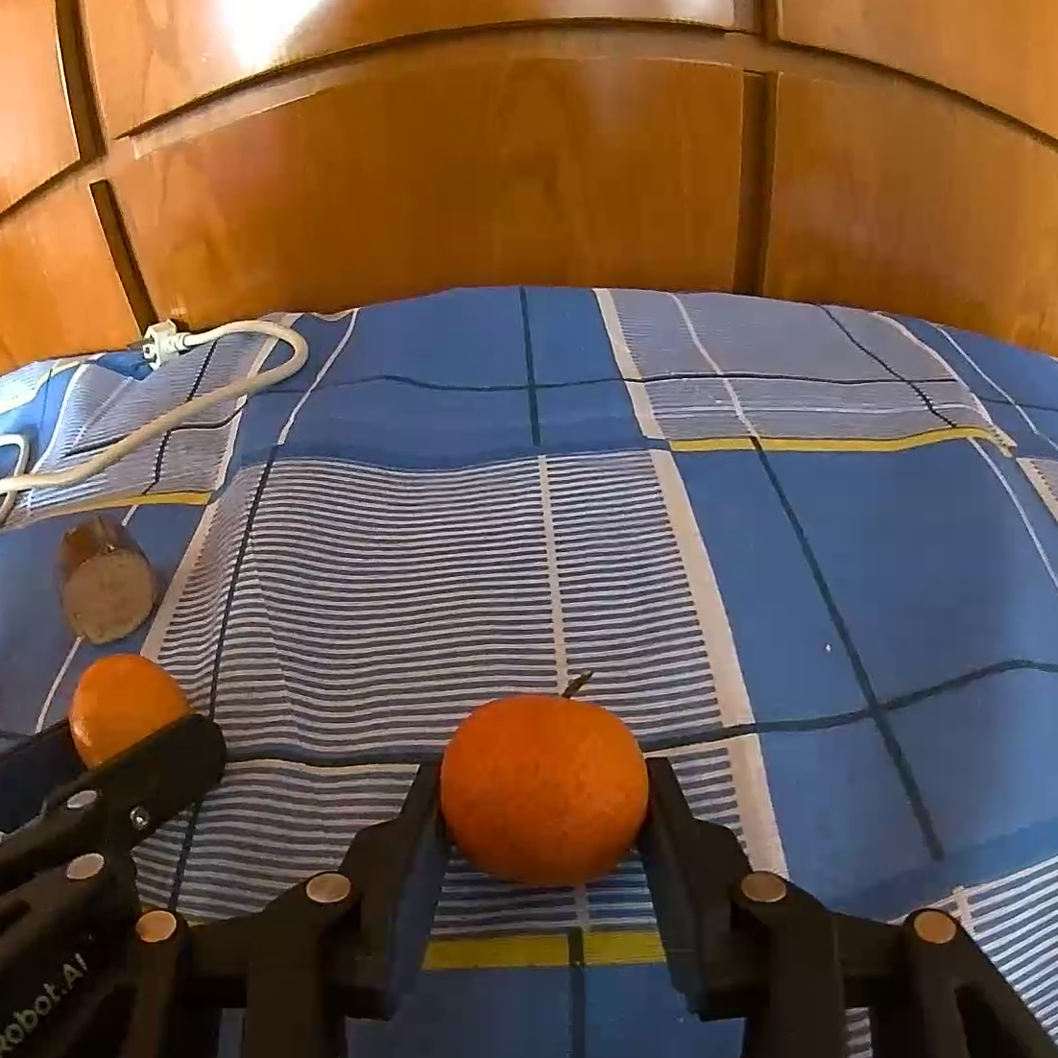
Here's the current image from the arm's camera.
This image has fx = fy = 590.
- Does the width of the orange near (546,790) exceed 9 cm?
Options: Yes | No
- No
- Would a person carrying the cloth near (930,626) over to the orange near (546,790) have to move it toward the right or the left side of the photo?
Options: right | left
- left
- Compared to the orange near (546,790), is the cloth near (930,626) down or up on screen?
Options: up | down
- up
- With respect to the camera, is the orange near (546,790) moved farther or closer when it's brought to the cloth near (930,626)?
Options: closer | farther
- farther
